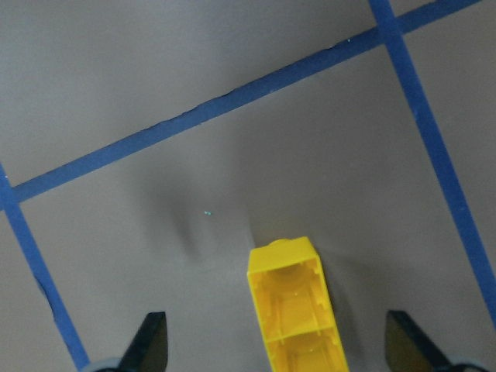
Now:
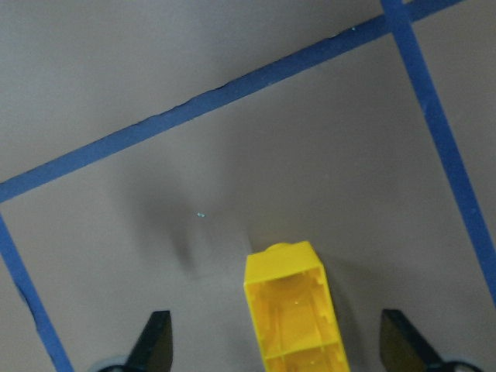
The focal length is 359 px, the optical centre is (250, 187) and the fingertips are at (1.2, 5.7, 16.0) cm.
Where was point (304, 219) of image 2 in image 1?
[303, 217]
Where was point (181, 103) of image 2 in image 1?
[189, 109]
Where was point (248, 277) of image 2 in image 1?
[251, 267]
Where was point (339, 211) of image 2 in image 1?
[335, 210]
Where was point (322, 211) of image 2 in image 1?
[319, 209]
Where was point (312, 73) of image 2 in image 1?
[311, 81]
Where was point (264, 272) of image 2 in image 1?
[266, 263]
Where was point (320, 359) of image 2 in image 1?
[318, 347]
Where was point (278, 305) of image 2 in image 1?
[279, 295]
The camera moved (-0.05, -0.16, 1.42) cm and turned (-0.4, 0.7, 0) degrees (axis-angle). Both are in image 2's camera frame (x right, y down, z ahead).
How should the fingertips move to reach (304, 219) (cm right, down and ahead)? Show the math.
Match in image 1: (303, 217)
Lens distortion: small
With the camera's turn undone = (303, 217) rotated by (0.4, -0.7, 0) degrees = (298, 214)
Disparity in x = 298 − 304 = -6 px, too small to triangulate
Depth ≈ 18.9 cm
Right of the camera = (x − centre x) × depth / focal length = (304 − 250) × 18.9 / 359 = 2.8 cm
Down from the camera = (y − centre y) × depth / focal length = (219 − 187) × 18.9 / 359 = 1.7 cm
From the fingertips = (right, down, depth) − fingertips = (2.8, 1.7, 18.9) − (1.2, 5.7, 16.0) = (1.6, -4.0, 2.9) cm
Between the fingers? no
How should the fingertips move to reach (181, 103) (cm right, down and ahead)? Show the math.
Match in image 1: (189, 109)
Lens distortion: small
With the camera's turn undone = (189, 109) rotated by (0.4, -0.7, 0) degrees = (184, 106)
Disparity in x = 184 − 181 = 3 px, too small to triangulate
Depth ≈ 18.5 cm
Right of the camera = (x − centre x) × depth / focal length = (181 − 250) × 18.5 / 359 = -3.6 cm
Down from the camera = (y − centre y) × depth / focal length = (103 − 187) × 18.5 / 359 = -4.3 cm
From the fingertips = (right, down, depth) − fingertips = (-3.6, -4.3, 18.5) − (1.2, 5.7, 16.0) = (-4.8, -10.0, 2.5) cm
Between the fingers? no
